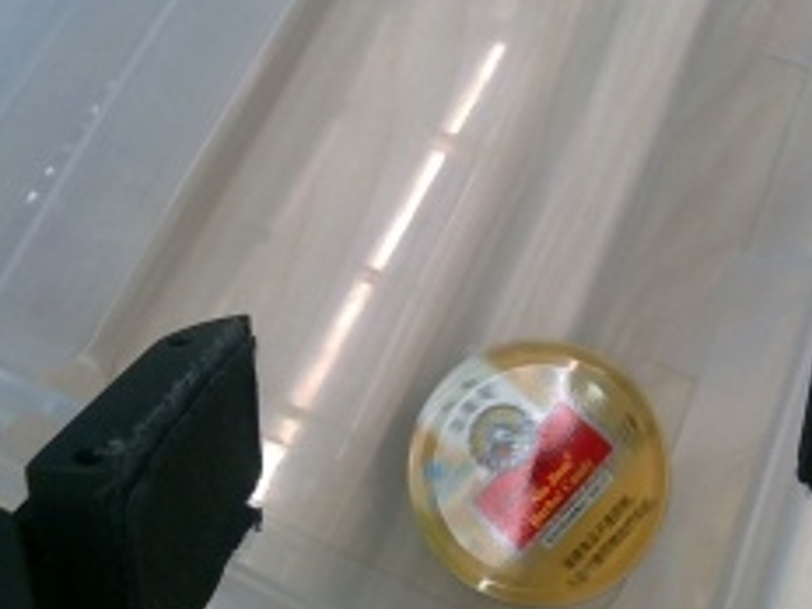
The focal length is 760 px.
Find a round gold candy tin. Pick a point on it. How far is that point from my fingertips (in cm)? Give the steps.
Where the fingertips would meet: pixel (534, 358), depth ~ 11.2 cm
Round gold candy tin: pixel (533, 449), depth ~ 22.3 cm
Ahead = object depth - fingertip depth = 22.3 - 11.2 = 11.1 cm
Right of the fingertips ~ 1.0 cm
Down from the fingertips ~ 3.3 cm
Total distance = sqrt(ahead**2 + right**2 + down**2) = sqrt(11.1**2 + 1.0**2 + 3.3**2) = 11.6 cm
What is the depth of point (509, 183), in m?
0.26
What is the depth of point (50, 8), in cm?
29.3
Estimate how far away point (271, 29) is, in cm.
28.5
